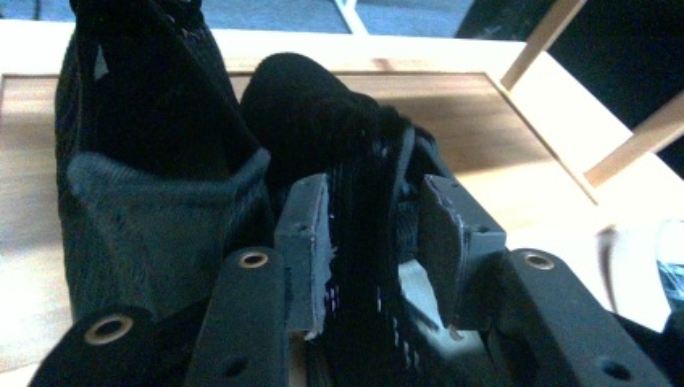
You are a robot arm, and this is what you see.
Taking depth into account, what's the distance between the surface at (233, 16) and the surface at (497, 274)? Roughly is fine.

51 inches.

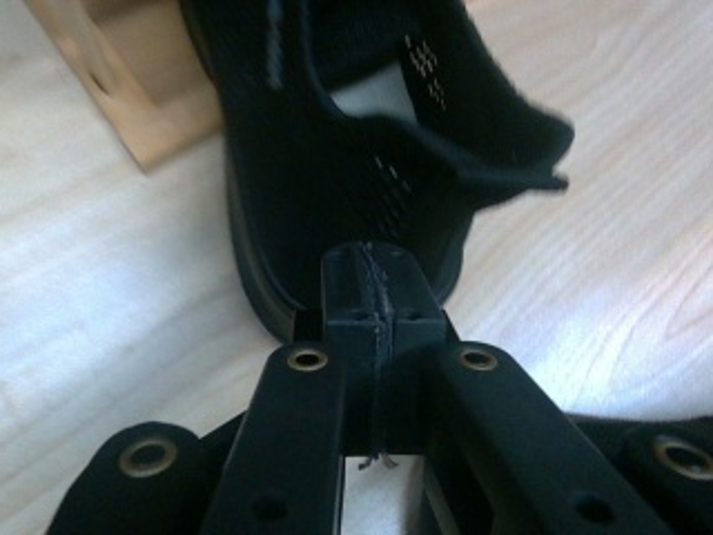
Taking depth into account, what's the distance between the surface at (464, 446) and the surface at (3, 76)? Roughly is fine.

10 inches.

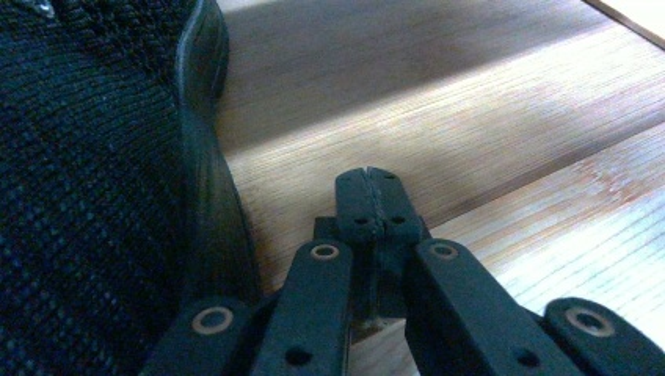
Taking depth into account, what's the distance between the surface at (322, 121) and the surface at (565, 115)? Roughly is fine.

4 inches.

